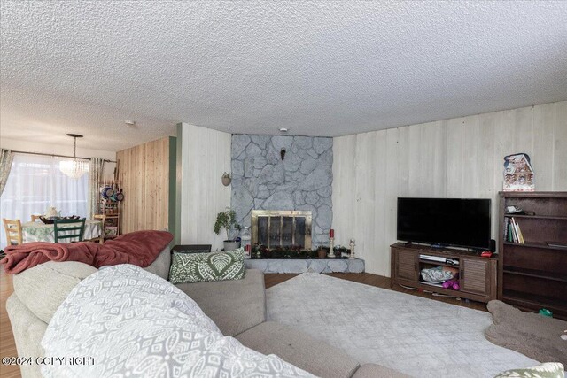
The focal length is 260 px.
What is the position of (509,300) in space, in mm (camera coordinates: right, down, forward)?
(2553, 1259, 2883)

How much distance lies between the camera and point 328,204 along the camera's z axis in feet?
15.4

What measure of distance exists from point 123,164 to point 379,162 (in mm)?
5796

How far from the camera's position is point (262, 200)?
15.1 ft

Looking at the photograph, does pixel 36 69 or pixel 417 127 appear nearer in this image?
pixel 36 69

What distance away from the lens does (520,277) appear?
3.06 metres

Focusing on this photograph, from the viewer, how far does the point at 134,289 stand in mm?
1018

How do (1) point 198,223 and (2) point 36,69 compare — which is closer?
(2) point 36,69

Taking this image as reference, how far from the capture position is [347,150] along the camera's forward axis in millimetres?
4555

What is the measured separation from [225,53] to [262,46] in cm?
30

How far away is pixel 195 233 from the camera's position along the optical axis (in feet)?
13.0

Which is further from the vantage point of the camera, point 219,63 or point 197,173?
point 197,173

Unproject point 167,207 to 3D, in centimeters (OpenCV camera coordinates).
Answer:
(-208, 33, 460)

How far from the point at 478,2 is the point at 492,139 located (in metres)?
2.49

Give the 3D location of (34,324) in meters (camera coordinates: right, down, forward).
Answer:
(-1.05, 0.57, 1.08)

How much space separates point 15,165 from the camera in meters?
5.13

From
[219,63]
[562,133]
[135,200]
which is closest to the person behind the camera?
[219,63]

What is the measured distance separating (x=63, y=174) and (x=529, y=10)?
7.66m

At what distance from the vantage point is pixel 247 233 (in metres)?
4.52

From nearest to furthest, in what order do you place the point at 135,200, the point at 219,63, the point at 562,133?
the point at 219,63 < the point at 562,133 < the point at 135,200

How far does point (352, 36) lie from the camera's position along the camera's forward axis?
1.66 meters

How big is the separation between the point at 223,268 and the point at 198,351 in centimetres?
185

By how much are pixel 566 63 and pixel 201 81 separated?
299 centimetres
